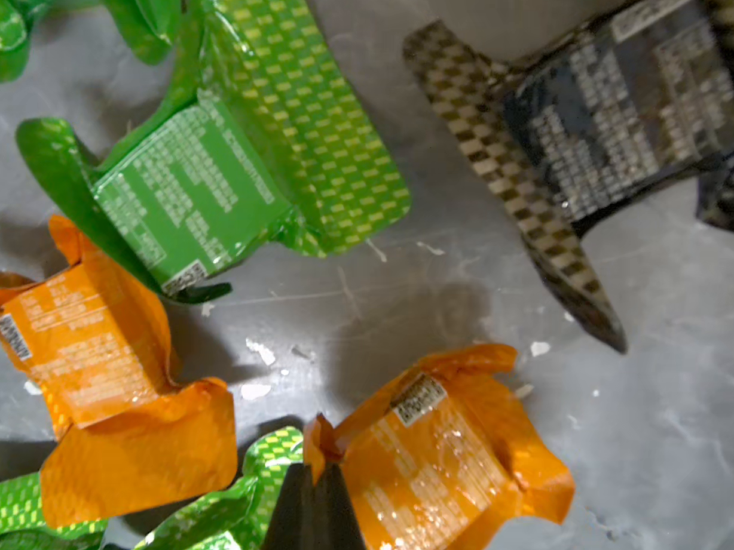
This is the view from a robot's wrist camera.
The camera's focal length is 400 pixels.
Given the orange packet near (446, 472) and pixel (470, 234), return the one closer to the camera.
orange packet near (446, 472)
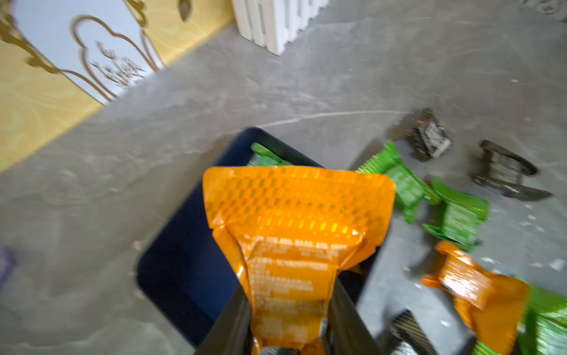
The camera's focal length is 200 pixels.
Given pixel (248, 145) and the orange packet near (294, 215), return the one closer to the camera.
orange packet near (294, 215)
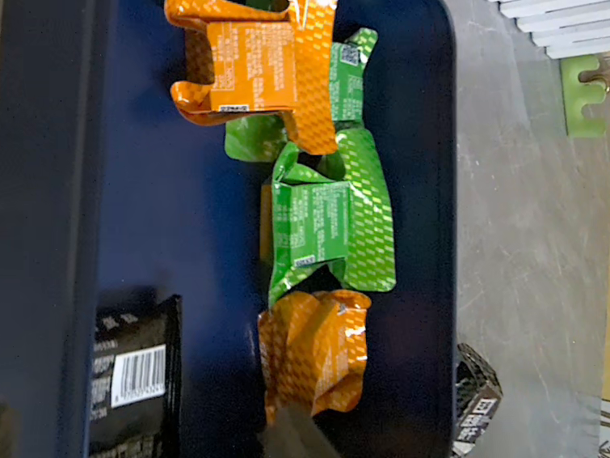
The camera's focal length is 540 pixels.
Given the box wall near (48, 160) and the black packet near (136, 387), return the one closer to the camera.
box wall
